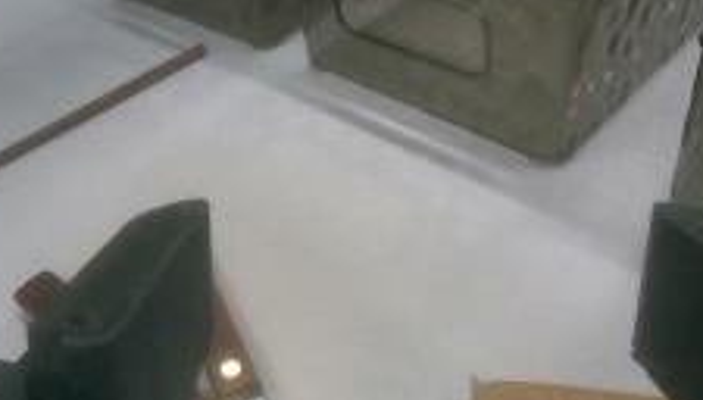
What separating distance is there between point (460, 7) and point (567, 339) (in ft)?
0.424

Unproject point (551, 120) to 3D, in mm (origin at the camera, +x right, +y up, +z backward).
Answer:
(78, 31, -264)

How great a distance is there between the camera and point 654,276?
9.6 centimetres

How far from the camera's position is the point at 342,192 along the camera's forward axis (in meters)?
0.283

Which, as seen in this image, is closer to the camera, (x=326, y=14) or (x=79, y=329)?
(x=79, y=329)

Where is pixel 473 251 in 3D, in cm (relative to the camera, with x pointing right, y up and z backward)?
(4.5, -1.9, -25.0)

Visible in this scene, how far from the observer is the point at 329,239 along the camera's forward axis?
0.865 ft

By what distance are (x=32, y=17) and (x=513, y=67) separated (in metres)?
0.336

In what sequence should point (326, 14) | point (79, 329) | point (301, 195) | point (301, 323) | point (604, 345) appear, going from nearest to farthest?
point (79, 329), point (604, 345), point (301, 323), point (301, 195), point (326, 14)

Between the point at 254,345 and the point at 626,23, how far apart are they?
0.614 feet

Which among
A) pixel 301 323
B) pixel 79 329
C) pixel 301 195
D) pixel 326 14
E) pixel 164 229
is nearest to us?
pixel 79 329

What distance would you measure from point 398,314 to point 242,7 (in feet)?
0.681

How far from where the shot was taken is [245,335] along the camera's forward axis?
9.22 inches

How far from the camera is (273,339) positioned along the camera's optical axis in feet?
0.761

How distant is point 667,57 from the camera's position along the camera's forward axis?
31.9 cm

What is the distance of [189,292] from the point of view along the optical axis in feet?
0.282

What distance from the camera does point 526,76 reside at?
10.15 inches

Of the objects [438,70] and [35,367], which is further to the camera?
[438,70]

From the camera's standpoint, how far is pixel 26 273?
10.61 inches

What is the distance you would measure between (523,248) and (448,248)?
2.7 cm

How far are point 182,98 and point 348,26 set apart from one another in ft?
0.316

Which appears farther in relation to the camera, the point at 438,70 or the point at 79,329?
the point at 438,70

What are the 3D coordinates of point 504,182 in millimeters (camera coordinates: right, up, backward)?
(62, 7, -275)
